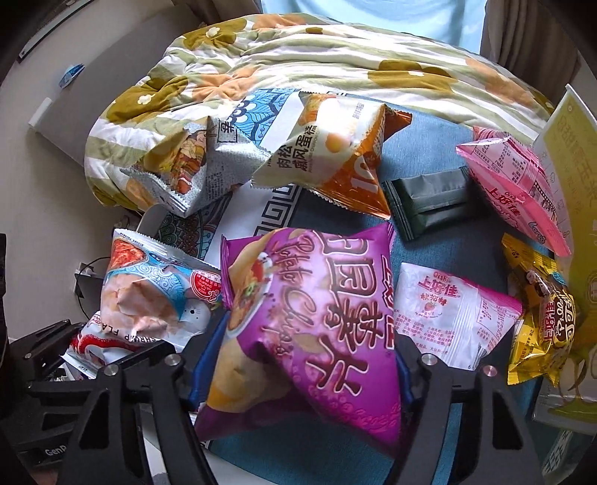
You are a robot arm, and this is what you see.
- Which has the larger depth value, the spot at pixel (117, 282) or the silver bag at (187, 164)?
A) the silver bag at (187, 164)
B) the spot at pixel (117, 282)
- A
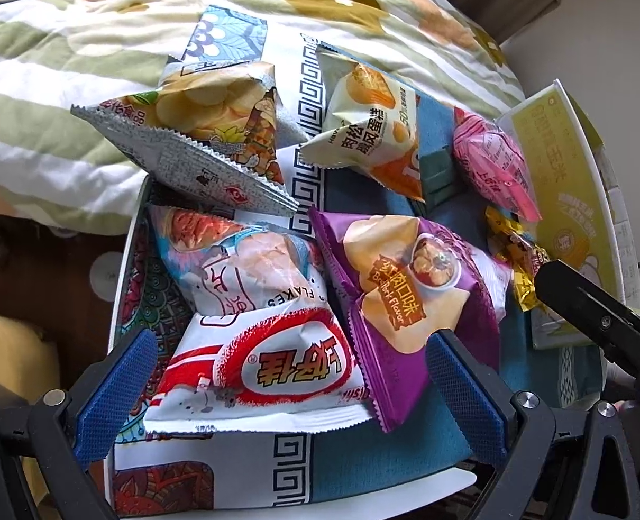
- Which has the larger depth value, the purple bag at (399, 295) or the spot at pixel (513, 9)?
A) the purple bag at (399, 295)
B) the spot at pixel (513, 9)
- B
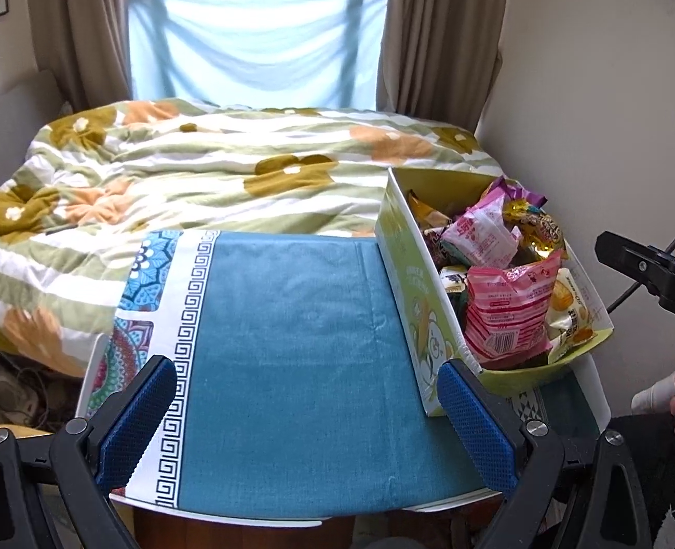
- Which has the larger depth value, the blue cloth at (298, 358) or the spot at pixel (406, 27)?
A) the spot at pixel (406, 27)
B) the blue cloth at (298, 358)
- A
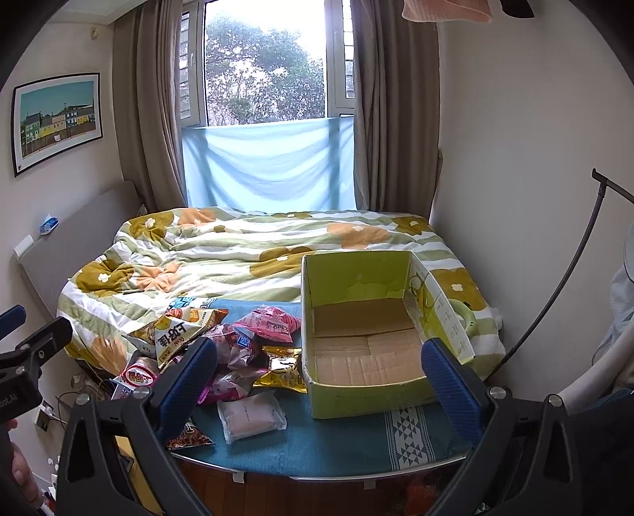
- Which has the larger depth value, the pale pink packet at (252, 415) or the spot at pixel (473, 194)?
A) the spot at pixel (473, 194)
B) the pale pink packet at (252, 415)
- A
